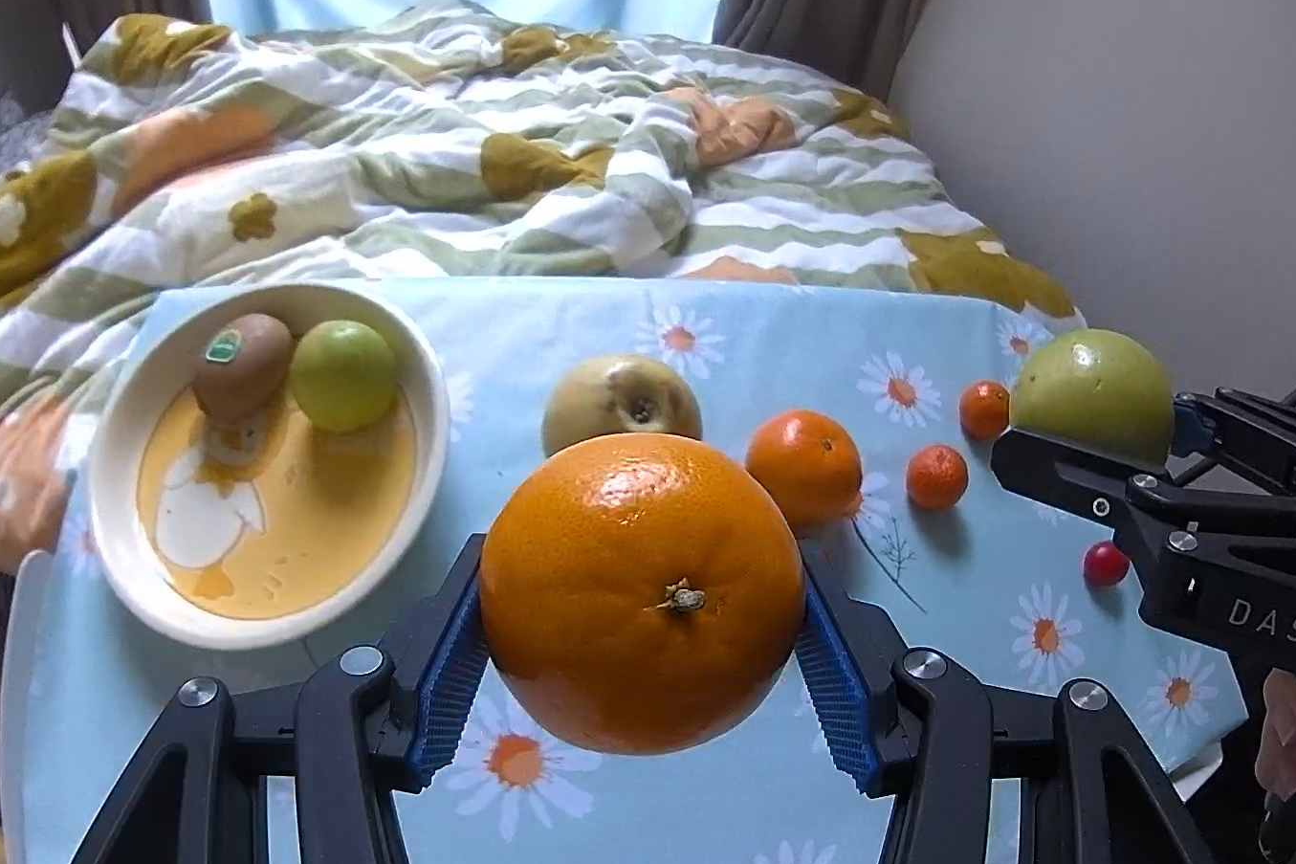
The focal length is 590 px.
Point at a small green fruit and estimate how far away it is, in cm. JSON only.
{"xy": [346, 375], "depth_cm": 24.1}
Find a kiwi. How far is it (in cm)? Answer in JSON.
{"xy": [241, 365], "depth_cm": 24.0}
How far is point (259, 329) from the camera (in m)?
0.254
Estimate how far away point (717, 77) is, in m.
1.017
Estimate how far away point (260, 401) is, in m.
0.253
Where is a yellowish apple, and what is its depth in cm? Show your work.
Position in the image: (622, 402)
Edge pixels: (545, 409), (692, 392)
Apparent span = sqrt((692 - 545)^2 + (409 - 392)^2) = 148 px
True span ≈ 6.3 cm
Depth = focal length * true span / apparent span = 590 * 6.3 / 148 = 25.1 cm
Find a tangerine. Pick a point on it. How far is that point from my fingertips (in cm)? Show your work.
Where the fingertips would meet: pixel (642, 551), depth ≈ 13.1 cm
Tangerine: pixel (805, 469), depth ≈ 25.4 cm
Forward = object depth - fingertip depth = 25.4 - 13.1 = 12.3 cm
Right of the fingertips ≈ 7.2 cm
Down from the fingertips ≈ -0.3 cm
Total distance = sqrt(forward^2 + right^2 + down^2) = sqrt(12.3^2 + 7.2^2 + (-0.3)^2) = 14.3 cm
